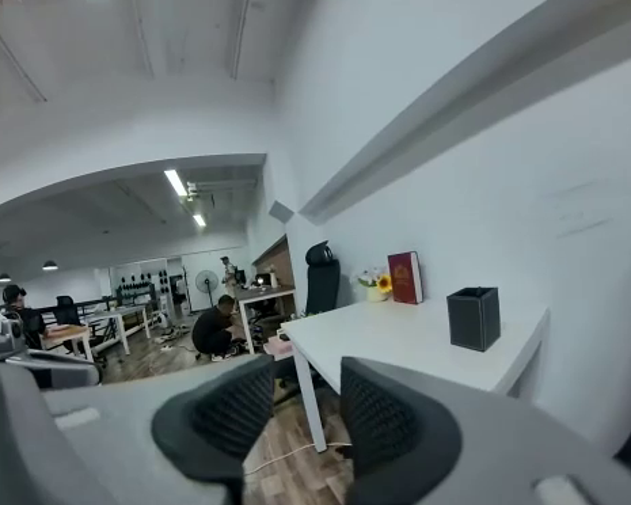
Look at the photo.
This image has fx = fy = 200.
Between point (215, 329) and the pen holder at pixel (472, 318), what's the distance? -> 270 centimetres.
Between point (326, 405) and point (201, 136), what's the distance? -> 247 centimetres.
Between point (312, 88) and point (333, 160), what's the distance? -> 61 centimetres.
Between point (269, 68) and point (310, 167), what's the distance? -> 148 centimetres.
